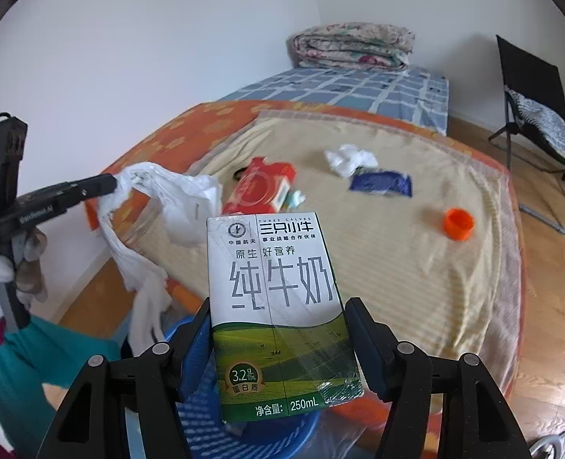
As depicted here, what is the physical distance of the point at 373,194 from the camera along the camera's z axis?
13.74 inches

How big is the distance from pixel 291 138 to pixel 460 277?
1.378 feet

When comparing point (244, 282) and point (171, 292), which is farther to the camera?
point (171, 292)

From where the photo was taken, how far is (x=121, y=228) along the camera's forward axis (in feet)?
1.37

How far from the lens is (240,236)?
0.400 ft

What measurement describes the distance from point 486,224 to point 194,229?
1.363 ft

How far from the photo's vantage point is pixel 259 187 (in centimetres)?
34.9

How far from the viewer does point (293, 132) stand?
513 mm

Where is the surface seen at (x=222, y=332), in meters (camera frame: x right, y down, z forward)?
(-0.026, 0.044, 0.093)

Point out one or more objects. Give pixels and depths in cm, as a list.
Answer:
- milk carton (277, 311): 10.1 cm
- bed (424, 276): 25.1 cm

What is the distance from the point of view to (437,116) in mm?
599

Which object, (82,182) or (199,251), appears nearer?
(82,182)

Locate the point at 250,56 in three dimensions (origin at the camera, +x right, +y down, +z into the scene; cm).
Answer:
(-17.4, -95.3, 105.0)

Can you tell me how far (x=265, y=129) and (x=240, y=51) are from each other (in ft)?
2.78

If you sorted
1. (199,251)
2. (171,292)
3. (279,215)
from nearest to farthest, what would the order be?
(279,215), (171,292), (199,251)

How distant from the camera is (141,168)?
212 millimetres

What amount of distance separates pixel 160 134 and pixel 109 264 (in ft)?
1.84

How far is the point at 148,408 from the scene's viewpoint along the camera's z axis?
0.04m
